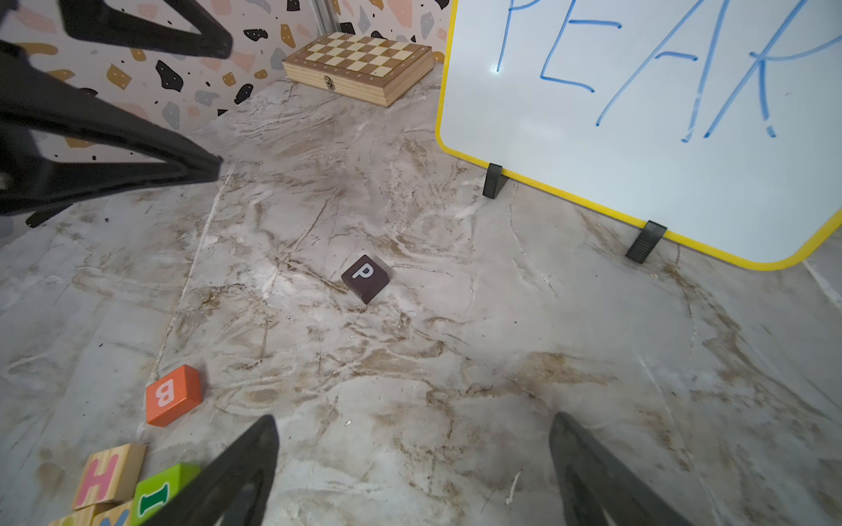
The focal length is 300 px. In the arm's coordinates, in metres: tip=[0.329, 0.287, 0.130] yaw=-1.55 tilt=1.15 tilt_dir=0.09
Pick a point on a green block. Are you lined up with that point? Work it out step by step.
Green block: pixel (156, 490)
Where the gripper would land, going straight down: (442, 471)
Offset right in the picture ≈ -0.176 m
Offset up in the picture ≈ -0.011 m
Picture right, in the arm's axes = (cos(yaw), sin(yaw)) = (cos(-1.55), sin(-1.55)) = (0.021, -1.000)
Picture up, in the arm's axes = (-sin(yaw), cos(yaw)) = (1.000, 0.021)
Move = offset right · picture right + offset up · picture up = -0.176 · (0.021, -1.000) + (-0.011) · (1.000, 0.021) = (-0.015, 0.176) m
New position = tip + move = (0.329, 0.287) + (-0.015, 0.176) = (0.314, 0.463) m
Length of the move = √((-0.015)² + 0.176²) = 0.177 m
Lined up (within 0.02 m)? 0.177 ≥ 0.02, so no
